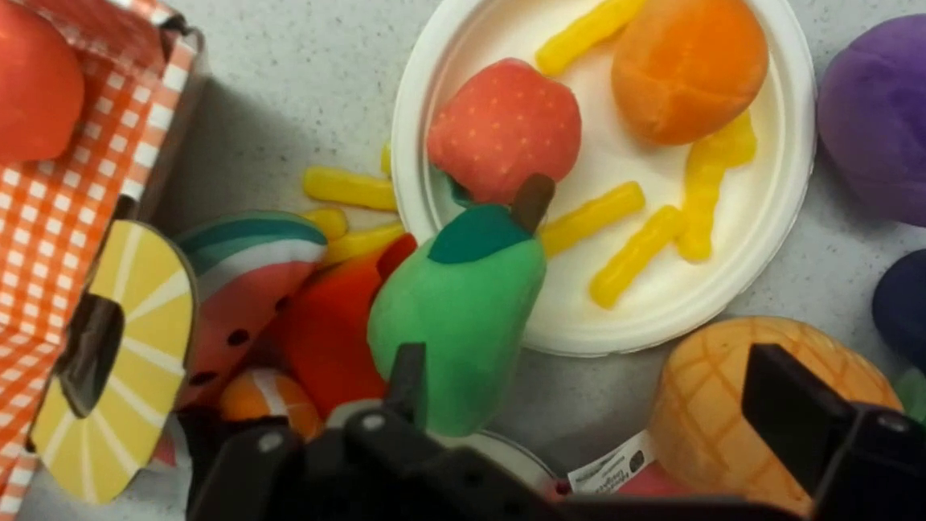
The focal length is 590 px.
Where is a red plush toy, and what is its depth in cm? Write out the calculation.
Pixel: (505, 133)
Endpoints: (461, 188), (555, 82)
Size in the image = sqrt((555 - 461)^2 + (188 - 82)^2) = 142 px
True size ≈ 4.9 cm
Distance = focal length * true size / size in the image = 590 * 4.9 / 142 = 20.4 cm
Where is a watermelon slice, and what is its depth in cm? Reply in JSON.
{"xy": [247, 282], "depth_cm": 20.0}
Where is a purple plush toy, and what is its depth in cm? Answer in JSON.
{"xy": [907, 121], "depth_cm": 20.4}
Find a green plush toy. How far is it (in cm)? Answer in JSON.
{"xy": [465, 298], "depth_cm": 18.6}
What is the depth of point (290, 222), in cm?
21.1
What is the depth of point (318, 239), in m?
0.21
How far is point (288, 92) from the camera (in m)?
0.24
